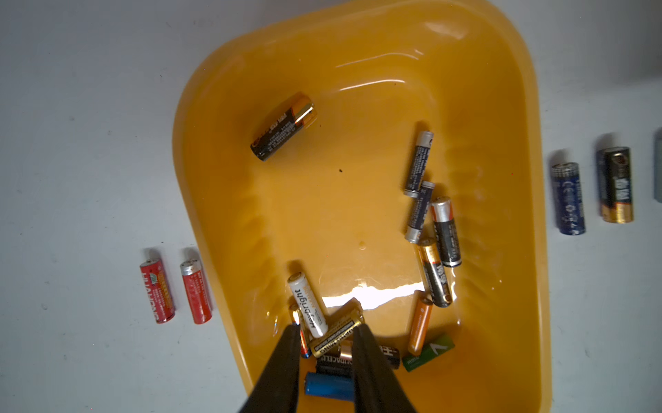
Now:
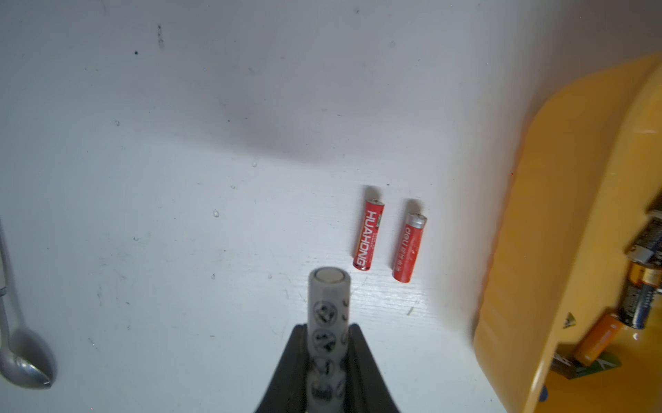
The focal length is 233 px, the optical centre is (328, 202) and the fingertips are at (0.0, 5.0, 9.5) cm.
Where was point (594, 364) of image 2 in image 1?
[426, 351]
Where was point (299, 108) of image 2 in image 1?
[64, 205]
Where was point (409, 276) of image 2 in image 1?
[200, 317]
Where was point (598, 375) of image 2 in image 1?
[433, 361]
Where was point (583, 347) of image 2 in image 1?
[410, 337]
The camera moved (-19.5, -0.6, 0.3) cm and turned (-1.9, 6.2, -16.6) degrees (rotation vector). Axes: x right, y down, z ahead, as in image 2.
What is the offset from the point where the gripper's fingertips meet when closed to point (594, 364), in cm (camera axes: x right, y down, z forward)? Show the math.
Same point in image 1: (426, 351)
Lens distortion: small
With the camera's turn undone = (426, 351) rotated by (1.9, -6.2, 16.6) degrees = (354, 353)
Parallax in x = 354 - 594 = -240 px
Pixels from centre = 354 - 328 = 26 px
Depth = (focal length * move right - pixels from centre * move ahead) / parallax = (233 * (-19.5) - 26 * 0.3) / (-240) = (-4543.5 - 7.8) / (-240) = -4551.3 / (-240) = 19.0 cm
Right of the camera ~ 21.9 cm
Down from the camera ~ 12.5 cm
From the fingertips = (right, down, depth) - fingertips = (21.9, 12.5, 19.0) - (0.0, 5.0, 9.5) = (21.9, 7.5, 9.5) cm
Between the fingers? no
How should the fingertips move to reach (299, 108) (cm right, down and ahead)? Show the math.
Same point in image 1: (64, 205)
Lens distortion: small
With the camera's turn undone = (64, 205) rotated by (1.9, -6.2, 16.6) degrees = (10, 106)
Parallax in x = 10 - 299 = -289 px
Pixels from centre = 10 - 328 = -318 px
Depth = (focal length * move right - pixels from centre * move ahead) / parallax = (233 * (-19.5) - (-318) * 0.3) / (-289) = (-4543.5 - (-95.4)) / (-289) = -4448.1 / (-289) = 15.4 cm
Right of the camera ~ -1.9 cm
Down from the camera ~ -5.9 cm
From the fingertips = (right, down, depth) - fingertips = (-1.9, -5.9, 15.4) - (0.0, 5.0, 9.5) = (-1.9, -10.9, 5.9) cm
Between the fingers? no
